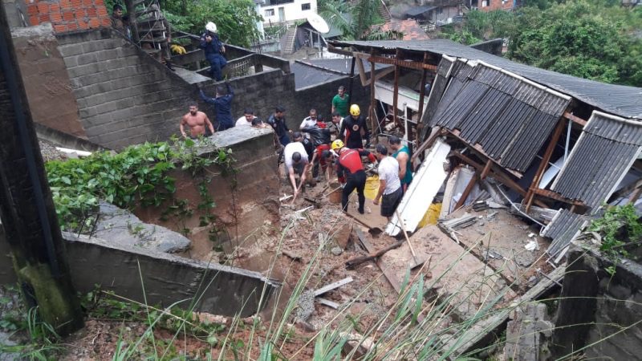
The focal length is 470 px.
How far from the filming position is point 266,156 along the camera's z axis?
499 centimetres

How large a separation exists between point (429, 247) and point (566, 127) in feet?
8.38

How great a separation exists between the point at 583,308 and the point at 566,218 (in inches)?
91.2

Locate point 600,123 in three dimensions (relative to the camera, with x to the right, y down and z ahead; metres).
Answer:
(3.50, -0.72, 5.89)

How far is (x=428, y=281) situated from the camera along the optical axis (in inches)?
212

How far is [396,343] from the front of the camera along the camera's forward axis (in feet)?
6.31

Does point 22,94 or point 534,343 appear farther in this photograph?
point 534,343

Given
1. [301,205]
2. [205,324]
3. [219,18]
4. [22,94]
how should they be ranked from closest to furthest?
[22,94]
[205,324]
[301,205]
[219,18]

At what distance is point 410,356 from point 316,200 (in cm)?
588

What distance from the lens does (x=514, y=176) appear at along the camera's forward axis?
6832 millimetres

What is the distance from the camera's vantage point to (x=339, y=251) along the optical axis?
6242 millimetres

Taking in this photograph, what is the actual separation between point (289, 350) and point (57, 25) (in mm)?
6662

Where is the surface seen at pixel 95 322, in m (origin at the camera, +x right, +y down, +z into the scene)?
(-1.35, 0.85, 2.81)

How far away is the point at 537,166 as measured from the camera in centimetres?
673

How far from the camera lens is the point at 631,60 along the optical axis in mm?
17078

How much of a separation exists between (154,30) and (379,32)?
9.55m

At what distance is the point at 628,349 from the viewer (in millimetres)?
3447

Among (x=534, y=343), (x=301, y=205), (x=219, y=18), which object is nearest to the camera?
(x=534, y=343)

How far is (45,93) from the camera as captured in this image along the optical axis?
702cm

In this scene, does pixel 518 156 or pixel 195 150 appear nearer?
pixel 195 150

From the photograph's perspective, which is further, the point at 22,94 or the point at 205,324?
the point at 205,324

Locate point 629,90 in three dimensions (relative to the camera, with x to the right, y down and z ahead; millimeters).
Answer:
(5347, -1564, 8172)

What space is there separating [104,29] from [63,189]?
16.1 ft
